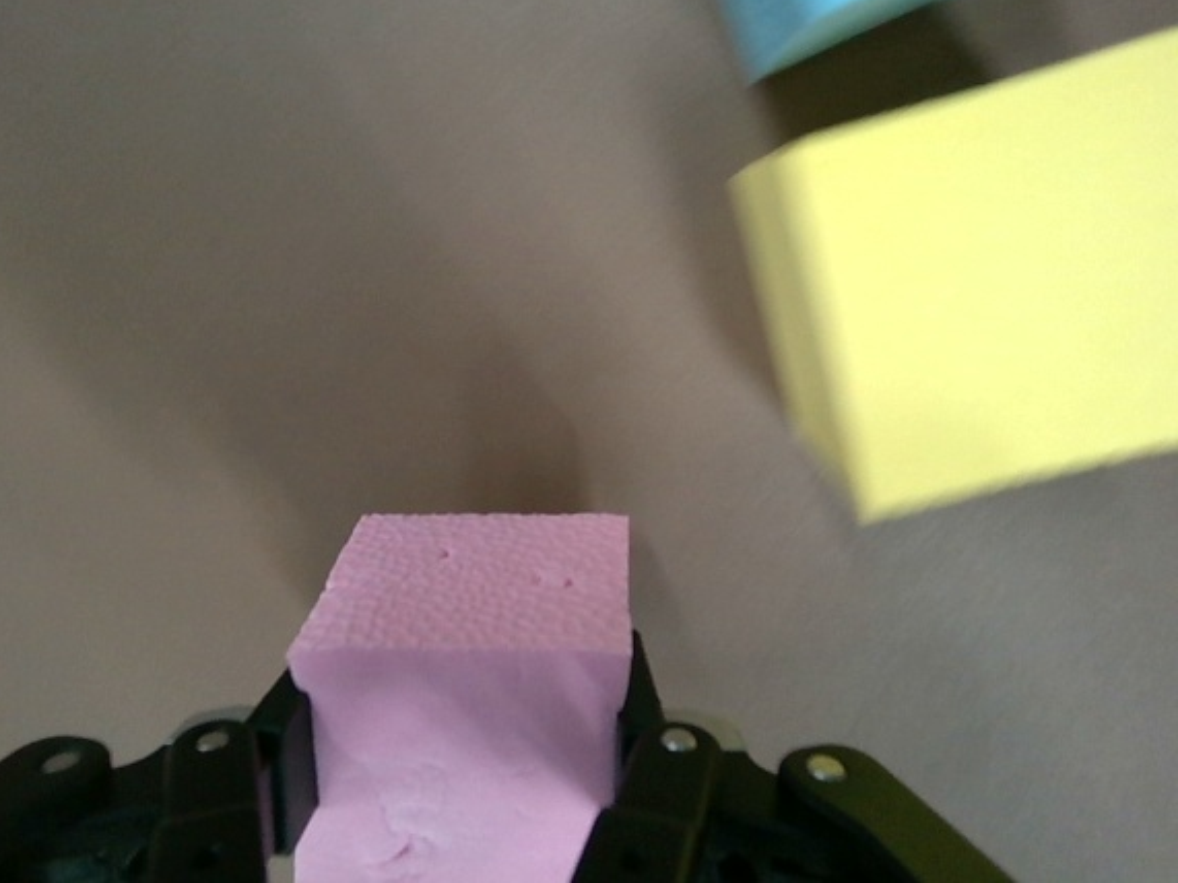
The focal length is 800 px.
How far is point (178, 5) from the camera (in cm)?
19.1
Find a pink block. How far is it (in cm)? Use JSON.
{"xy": [461, 657], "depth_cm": 11.8}
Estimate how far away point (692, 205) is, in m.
0.185
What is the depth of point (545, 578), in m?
0.140
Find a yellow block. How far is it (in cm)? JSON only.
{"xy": [964, 254], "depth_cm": 12.2}
